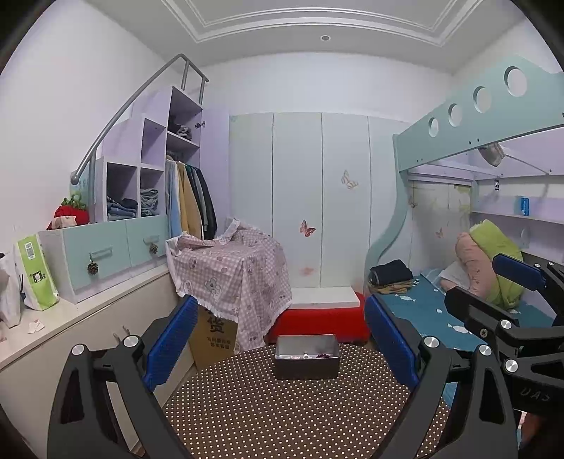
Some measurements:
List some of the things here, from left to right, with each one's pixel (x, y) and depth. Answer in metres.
- folded dark clothing: [112, 211], 0.779 m
- folded dark clothing: [127, 203], 0.917 m
- hanging clothes: [172, 191], 1.226 m
- hanging clothes: [192, 216], 1.360 m
- hanging clothes: [211, 230], 1.615 m
- brown cardboard box: [212, 340], 1.158 m
- pink checkered cloth: [240, 275], 1.038 m
- dark metal box: [299, 357], 0.493 m
- red storage bench: [348, 325], 1.455 m
- folded dark clothing: [395, 271], 1.488 m

